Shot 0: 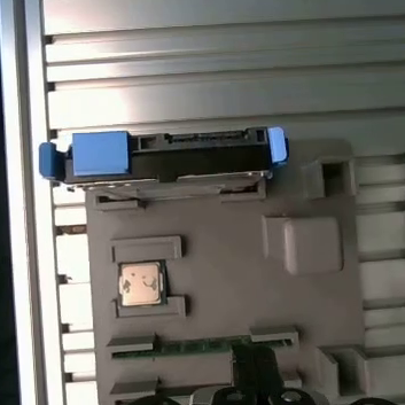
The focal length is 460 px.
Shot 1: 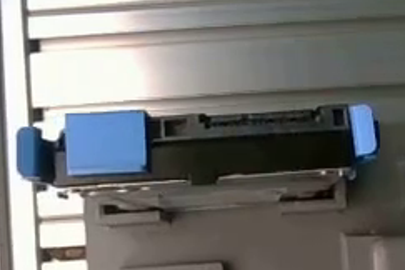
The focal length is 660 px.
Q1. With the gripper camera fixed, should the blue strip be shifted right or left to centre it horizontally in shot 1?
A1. right

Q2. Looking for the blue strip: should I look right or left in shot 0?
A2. left

